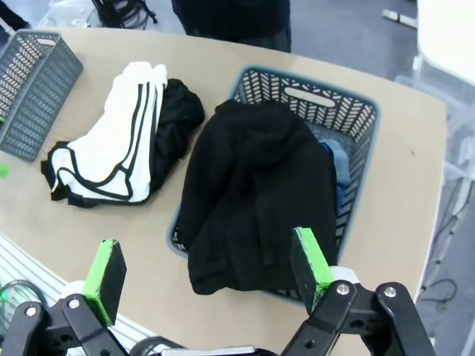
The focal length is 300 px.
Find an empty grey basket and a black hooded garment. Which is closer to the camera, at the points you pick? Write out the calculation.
Empty grey basket: at (26, 90), depth ~ 53.8 cm
Black hooded garment: at (255, 182), depth ~ 34.9 cm
Comparison: 34.9 < 53.8
Closer: black hooded garment
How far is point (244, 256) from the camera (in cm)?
30.8
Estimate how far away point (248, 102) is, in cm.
52.3
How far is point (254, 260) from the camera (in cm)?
30.8
